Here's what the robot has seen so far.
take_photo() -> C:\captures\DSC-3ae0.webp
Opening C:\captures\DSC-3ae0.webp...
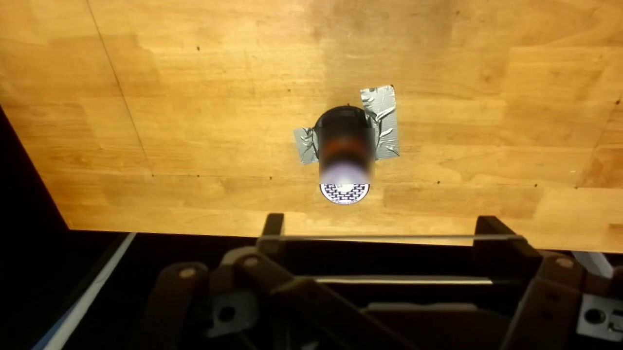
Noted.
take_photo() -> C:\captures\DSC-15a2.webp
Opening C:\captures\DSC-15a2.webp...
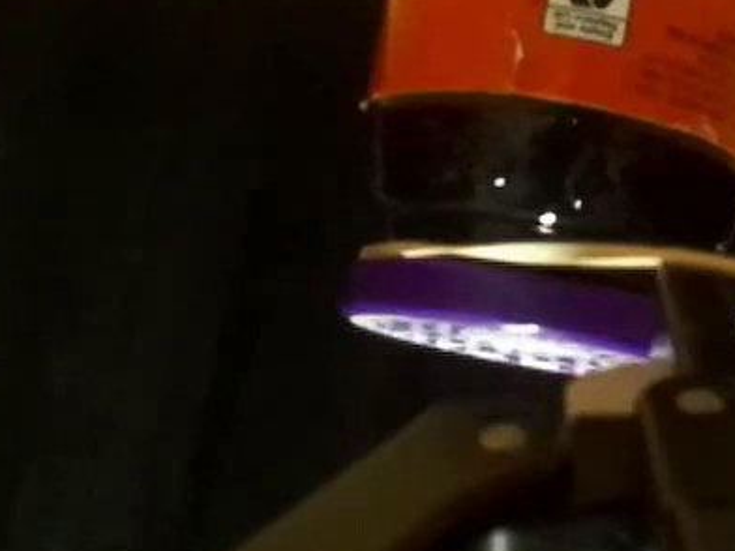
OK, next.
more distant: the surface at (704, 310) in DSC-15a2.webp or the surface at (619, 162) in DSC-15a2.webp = The surface at (619, 162) in DSC-15a2.webp.
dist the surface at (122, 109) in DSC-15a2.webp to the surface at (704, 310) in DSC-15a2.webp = 73.3 centimetres.
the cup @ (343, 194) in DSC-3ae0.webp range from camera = 46.8 centimetres.
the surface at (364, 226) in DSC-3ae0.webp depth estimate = 69.5 centimetres.
